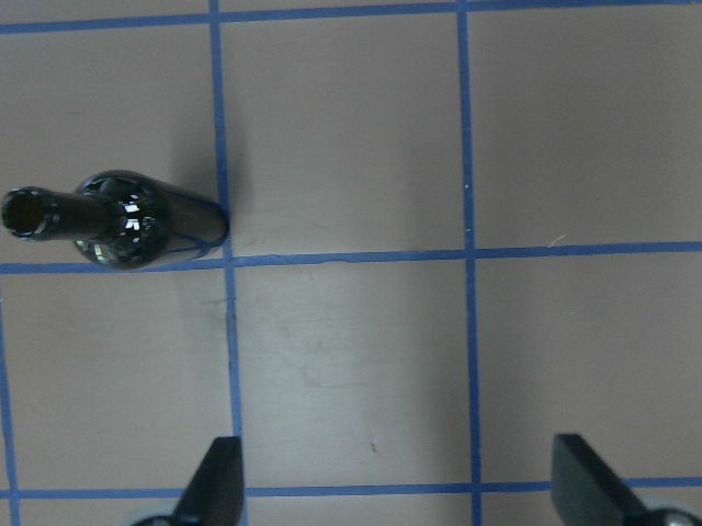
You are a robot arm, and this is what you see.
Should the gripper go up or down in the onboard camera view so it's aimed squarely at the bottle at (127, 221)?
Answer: up
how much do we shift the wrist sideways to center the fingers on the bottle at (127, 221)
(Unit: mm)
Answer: 162 to the left
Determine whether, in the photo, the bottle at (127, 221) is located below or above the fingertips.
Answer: above
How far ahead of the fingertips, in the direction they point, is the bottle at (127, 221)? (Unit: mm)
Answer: 183
